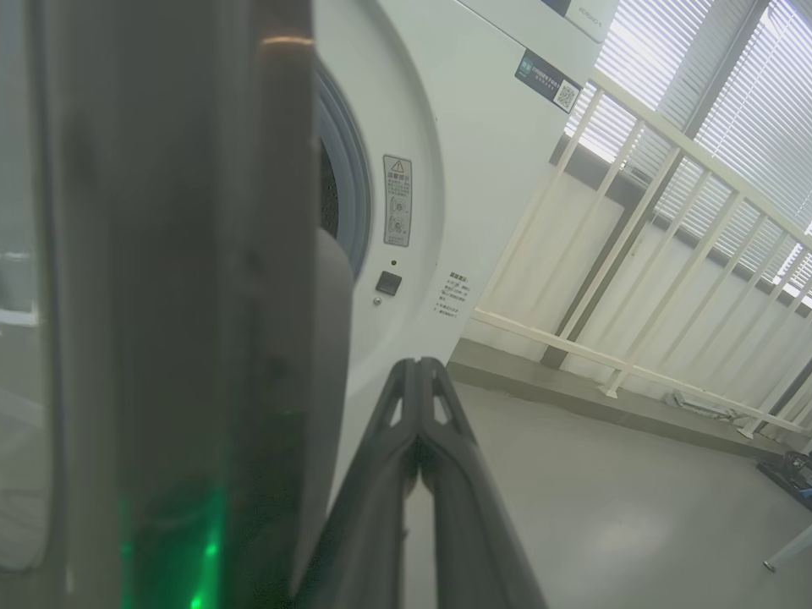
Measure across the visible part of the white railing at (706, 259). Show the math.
True size ≈ 88.8 cm
Edge pixels: (640, 377), (750, 183)
Apparent size = √((750 - 640)² + (377 - 183)²) = 223 px
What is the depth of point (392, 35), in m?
0.33
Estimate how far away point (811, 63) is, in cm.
155.9
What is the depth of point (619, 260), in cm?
161.9
